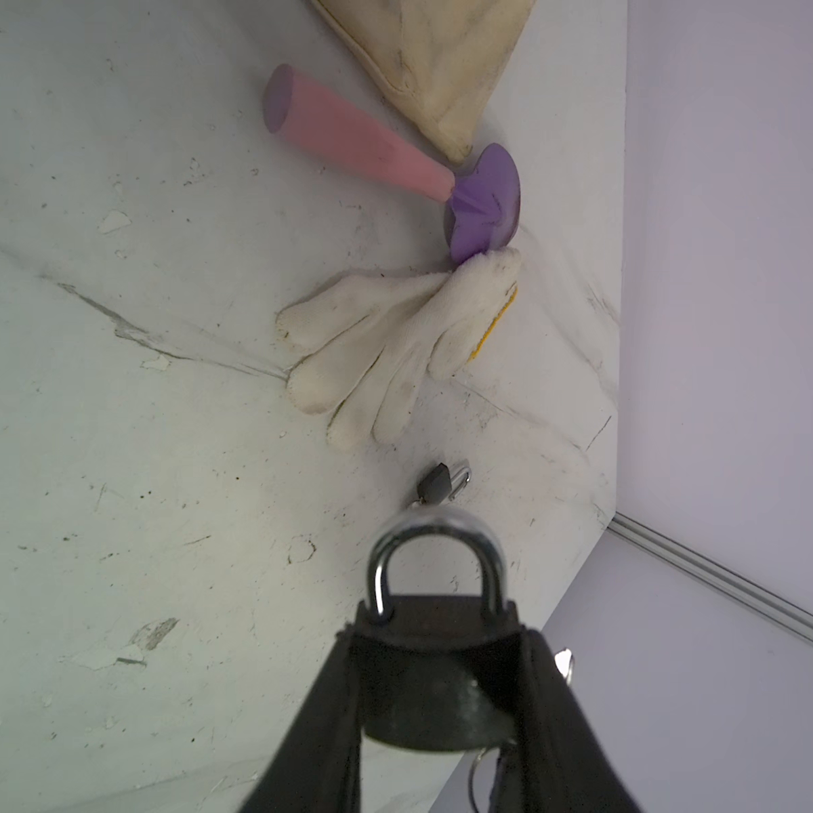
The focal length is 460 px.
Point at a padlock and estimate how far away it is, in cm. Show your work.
Position in the image: (437, 648)
Opposite edges: (429, 751), (445, 506)
Span in the image = sqrt((445 - 429)^2 + (751 - 506)^2) = 246 px
Actual span ≈ 4.2 cm
Depth = focal length * actual span / span in the image = 460 * 4.2 / 246 = 7.9 cm
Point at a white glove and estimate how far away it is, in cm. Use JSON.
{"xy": [379, 328], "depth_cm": 27.4}
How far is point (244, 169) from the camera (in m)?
0.204
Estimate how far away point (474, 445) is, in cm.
41.8
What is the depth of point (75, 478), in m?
0.194
